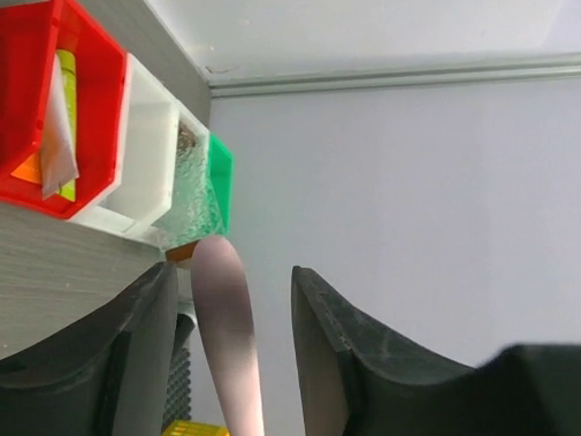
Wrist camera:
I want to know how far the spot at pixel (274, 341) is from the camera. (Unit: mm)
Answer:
885 millimetres
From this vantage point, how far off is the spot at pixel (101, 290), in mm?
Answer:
592 millimetres
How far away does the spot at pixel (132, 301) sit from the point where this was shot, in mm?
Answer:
105 millimetres
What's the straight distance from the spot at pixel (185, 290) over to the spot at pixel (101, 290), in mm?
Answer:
259 millimetres
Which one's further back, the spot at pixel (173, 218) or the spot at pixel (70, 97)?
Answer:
the spot at pixel (173, 218)
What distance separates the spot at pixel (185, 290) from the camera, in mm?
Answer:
844 millimetres
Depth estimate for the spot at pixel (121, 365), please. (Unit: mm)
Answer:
78 millimetres
